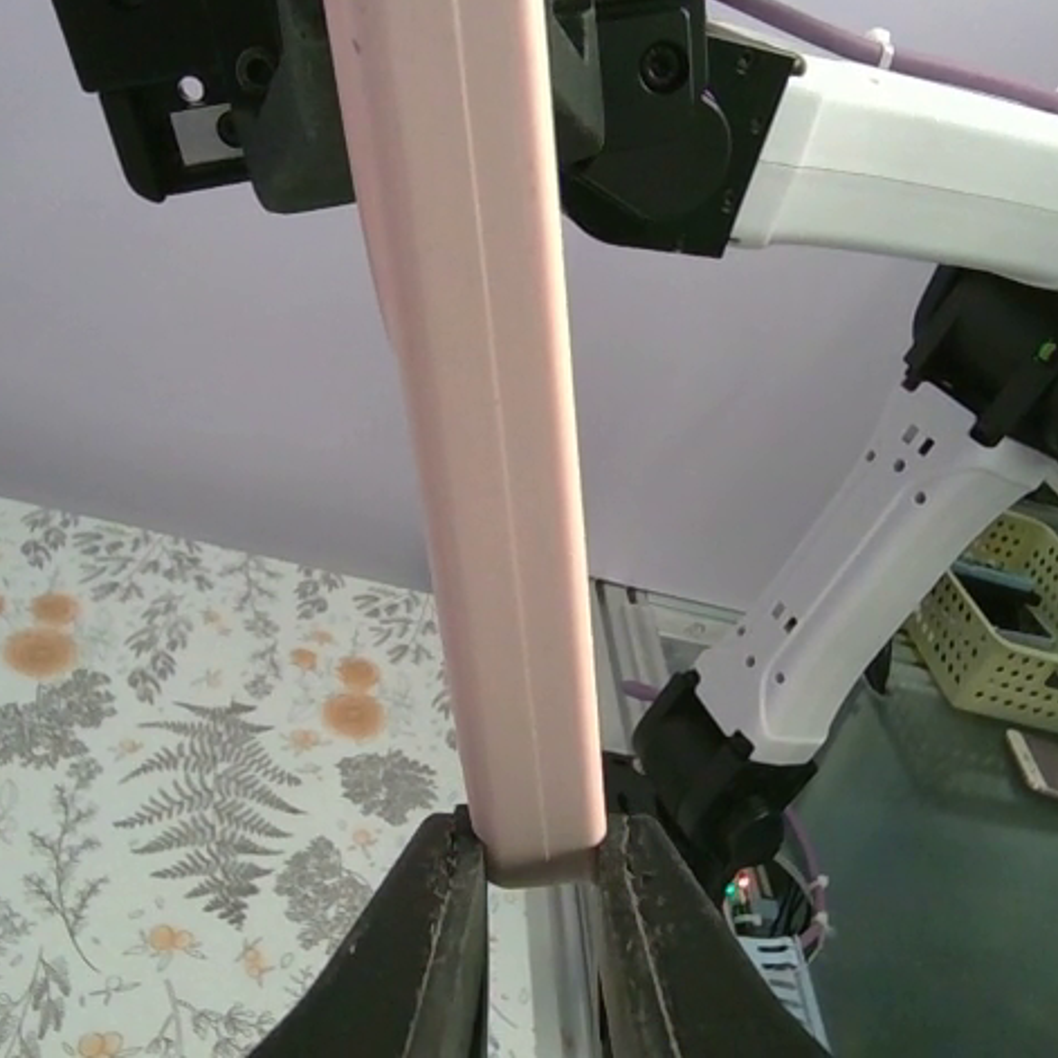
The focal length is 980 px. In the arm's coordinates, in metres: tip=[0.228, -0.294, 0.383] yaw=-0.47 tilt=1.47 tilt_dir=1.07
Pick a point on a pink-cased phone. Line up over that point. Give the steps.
Pink-cased phone: pixel (436, 37)
Where the gripper would land: (541, 867)
Gap right in the image ≈ -0.027 m
Gap up in the image ≈ 0.003 m
Image right, in the arm's axes = (cos(yaw), sin(yaw)) = (cos(-0.47), sin(-0.47)) = (0.892, -0.453)
Image up, in the arm's axes = (-sin(yaw), cos(yaw)) = (0.453, 0.892)
Move = gap right × image right + gap up × image up = -0.027 × (0.892, -0.453) + 0.003 × (0.453, 0.892) = (-0.023, 0.015) m
Goal = tip + move = (0.228, -0.294) + (-0.023, 0.015) = (0.205, -0.279) m
Length of the move = √((-0.023)² + 0.015²) = 0.027 m
Lined up before the move (within 0.02 m)? 0.027 ≥ 0.02, so no
